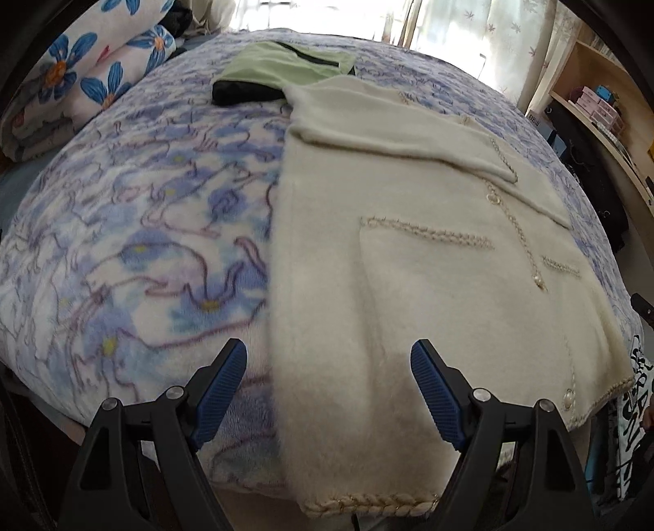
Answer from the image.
Is the blue-patterned bed at x=142, y=224 less than 39 cm away from where the picture was taken? (yes/no)
Yes.
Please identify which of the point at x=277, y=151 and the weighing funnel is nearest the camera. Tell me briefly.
I can't see the weighing funnel here.
What is the depth value of the cream cardigan at x=367, y=253? Tell me briefly.
Close to 19.4 cm.
Say the depth of the green garment. Tell me briefly.
Its depth is about 37.3 cm.
